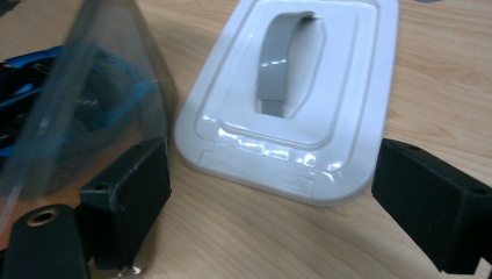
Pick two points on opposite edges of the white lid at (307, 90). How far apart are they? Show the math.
Real size ≈ 17.0 cm
Edge pixels: (204, 67), (386, 109)
Apparent size = sqrt((386 - 204)^2 + (109 - 67)^2) = 187 px
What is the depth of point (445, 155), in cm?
18.3
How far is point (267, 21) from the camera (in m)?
0.278
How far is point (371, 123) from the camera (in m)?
0.195
